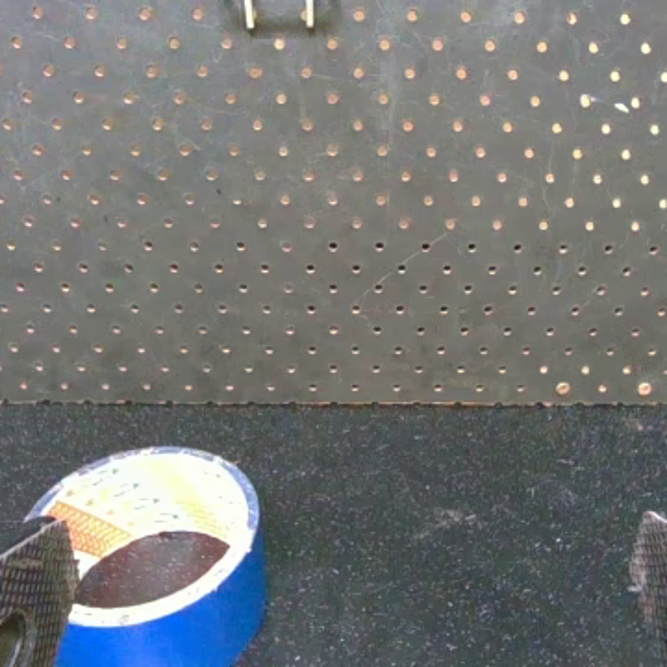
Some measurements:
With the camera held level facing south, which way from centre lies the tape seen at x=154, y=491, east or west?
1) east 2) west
1
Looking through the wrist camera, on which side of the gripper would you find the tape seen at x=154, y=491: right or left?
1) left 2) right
1
